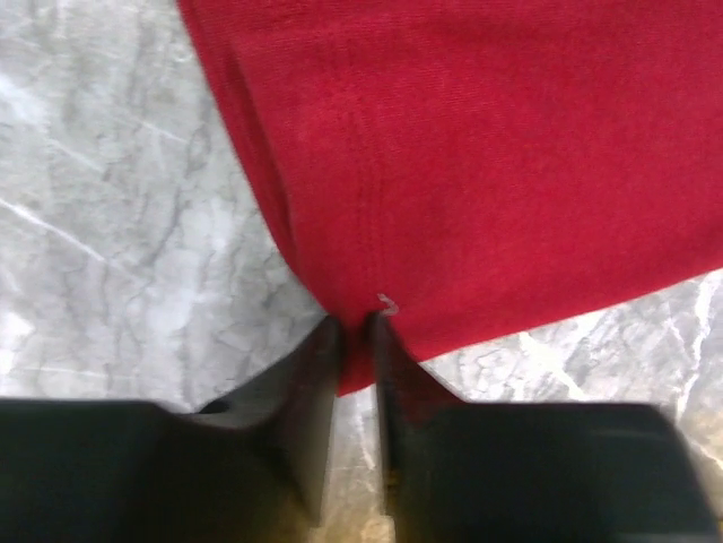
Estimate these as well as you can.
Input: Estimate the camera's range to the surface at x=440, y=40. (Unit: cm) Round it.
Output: 12 cm.
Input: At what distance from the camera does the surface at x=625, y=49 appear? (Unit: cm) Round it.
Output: 13 cm.
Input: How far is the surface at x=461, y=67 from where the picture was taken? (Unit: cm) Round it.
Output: 12 cm.
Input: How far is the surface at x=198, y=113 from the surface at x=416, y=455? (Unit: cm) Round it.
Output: 11 cm.
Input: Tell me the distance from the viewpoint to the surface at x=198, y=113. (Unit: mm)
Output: 116 mm.
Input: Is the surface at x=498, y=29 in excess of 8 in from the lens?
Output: No.
